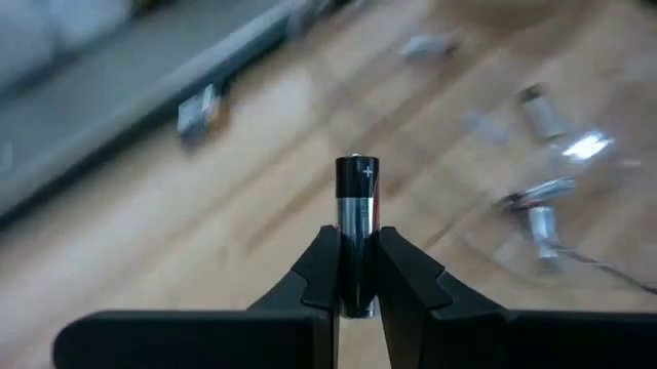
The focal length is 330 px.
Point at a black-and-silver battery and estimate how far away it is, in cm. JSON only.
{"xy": [356, 168], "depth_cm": 9.8}
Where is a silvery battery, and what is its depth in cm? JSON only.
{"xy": [192, 127], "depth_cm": 28.8}
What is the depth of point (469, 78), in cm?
31.1
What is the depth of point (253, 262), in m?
0.26
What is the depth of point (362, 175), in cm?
9.8
